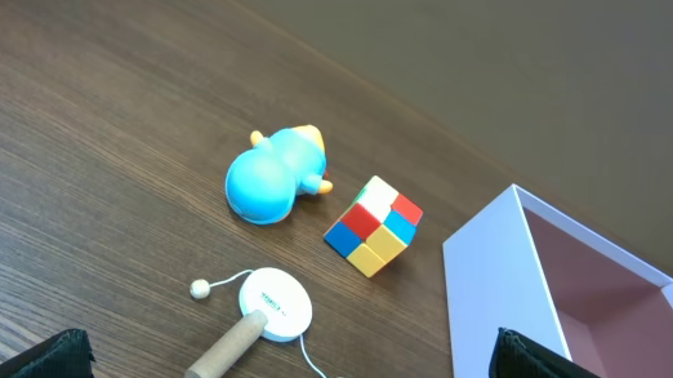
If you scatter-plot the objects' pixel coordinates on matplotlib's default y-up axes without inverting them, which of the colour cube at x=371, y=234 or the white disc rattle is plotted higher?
the white disc rattle
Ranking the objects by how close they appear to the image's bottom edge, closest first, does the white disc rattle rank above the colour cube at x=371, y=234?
yes
